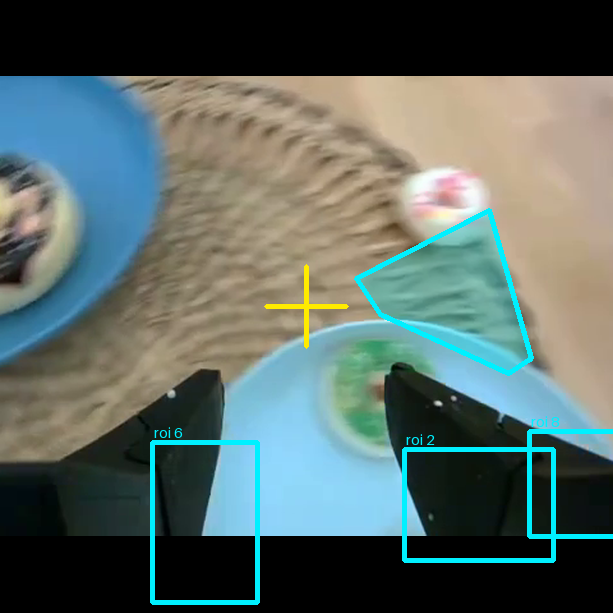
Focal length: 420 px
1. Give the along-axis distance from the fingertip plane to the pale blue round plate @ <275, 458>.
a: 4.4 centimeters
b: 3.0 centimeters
a
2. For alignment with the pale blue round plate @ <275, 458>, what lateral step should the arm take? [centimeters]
0.7 centimeters left
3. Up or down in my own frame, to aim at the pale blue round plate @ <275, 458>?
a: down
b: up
a
